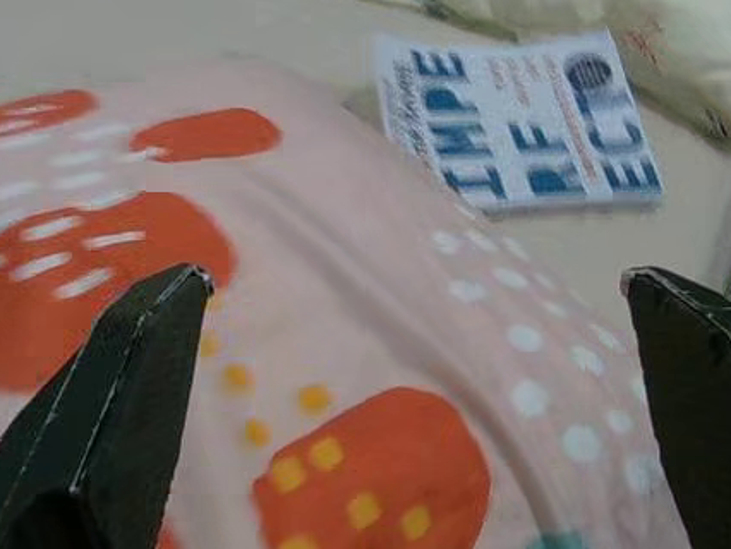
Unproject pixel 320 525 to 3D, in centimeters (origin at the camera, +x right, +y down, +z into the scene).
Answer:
(-1.3, 7.2, 20.6)

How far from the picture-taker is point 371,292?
25.7 cm

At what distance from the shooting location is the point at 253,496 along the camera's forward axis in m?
0.21

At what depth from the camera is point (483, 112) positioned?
0.53 metres

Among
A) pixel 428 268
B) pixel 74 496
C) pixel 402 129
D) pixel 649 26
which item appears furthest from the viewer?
pixel 649 26

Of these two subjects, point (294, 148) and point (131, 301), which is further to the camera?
point (294, 148)

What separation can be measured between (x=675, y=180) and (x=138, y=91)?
0.43 metres

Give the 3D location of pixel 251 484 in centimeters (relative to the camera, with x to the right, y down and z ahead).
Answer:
(-3.4, 6.1, 20.8)

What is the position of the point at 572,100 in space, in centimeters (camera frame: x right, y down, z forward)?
(16.7, -14.2, 55.0)

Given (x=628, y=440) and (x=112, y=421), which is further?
(x=628, y=440)

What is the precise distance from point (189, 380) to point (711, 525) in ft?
0.24

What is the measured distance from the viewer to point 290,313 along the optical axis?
0.24 metres

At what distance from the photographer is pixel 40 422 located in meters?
0.07

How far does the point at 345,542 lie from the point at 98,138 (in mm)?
196

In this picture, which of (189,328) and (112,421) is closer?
(112,421)

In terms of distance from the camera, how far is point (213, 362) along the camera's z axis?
22.6 centimetres

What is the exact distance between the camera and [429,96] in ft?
1.72

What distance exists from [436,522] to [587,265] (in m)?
0.31

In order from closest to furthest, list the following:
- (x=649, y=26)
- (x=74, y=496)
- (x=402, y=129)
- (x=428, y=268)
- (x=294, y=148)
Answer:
1. (x=74, y=496)
2. (x=428, y=268)
3. (x=294, y=148)
4. (x=402, y=129)
5. (x=649, y=26)

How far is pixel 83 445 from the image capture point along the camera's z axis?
71 millimetres

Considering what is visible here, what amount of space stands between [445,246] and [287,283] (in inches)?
2.89

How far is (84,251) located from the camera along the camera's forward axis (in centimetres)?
24.5

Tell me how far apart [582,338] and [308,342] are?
0.12 meters
